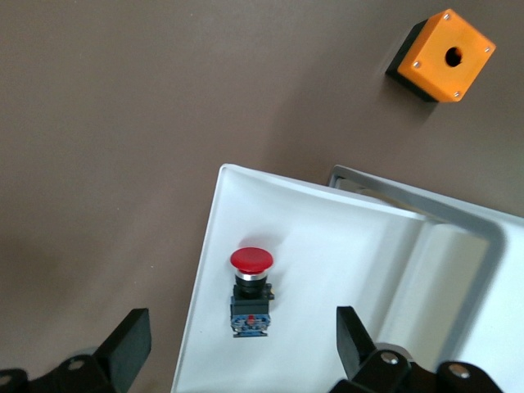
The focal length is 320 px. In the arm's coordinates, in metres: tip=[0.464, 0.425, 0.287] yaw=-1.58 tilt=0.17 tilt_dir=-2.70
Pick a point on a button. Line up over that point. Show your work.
Button: pixel (250, 291)
Where the gripper would land: (239, 226)
Offset right in the picture ≈ 0.007 m
Offset up in the picture ≈ -0.053 m
Picture right, in the arm's axes = (cos(yaw), sin(yaw)) = (cos(-1.58), sin(-1.58)) = (-0.009, -1.000)
Picture up, in the arm's axes = (-sin(yaw), cos(yaw)) = (1.000, -0.009)
Move = offset right × picture right + offset up × picture up = 0.007 × (-0.009, -1.000) + (-0.053) × (1.000, -0.009) = (-0.053, -0.007) m
Goal = tip + move = (0.464, 0.425) + (-0.053, -0.007) = (0.411, 0.418) m
Length of the move = √((-0.053)² + (-0.007)²) = 0.053 m
Lined up to begin with (within 0.02 m)? 0.053 ≥ 0.02, so no
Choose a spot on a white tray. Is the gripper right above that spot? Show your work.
White tray: pixel (327, 245)
Where the gripper would land: (239, 226)
Offset right in the picture ≈ 0.084 m
Offset up in the picture ≈ -0.024 m
Picture right, in the arm's axes = (cos(yaw), sin(yaw)) = (cos(-1.58), sin(-1.58)) = (-0.009, -1.000)
Picture up, in the arm's axes = (-sin(yaw), cos(yaw)) = (1.000, -0.009)
Move = offset right × picture right + offset up × picture up = 0.084 × (-0.009, -1.000) + (-0.024) × (1.000, -0.009) = (-0.025, -0.084) m
Goal = tip + move = (0.464, 0.425) + (-0.025, -0.084) = (0.439, 0.341) m
Length of the move = √((-0.025)² + (-0.084)²) = 0.088 m
Lined up (within 0.02 m)? 0.088 ≥ 0.02, so no
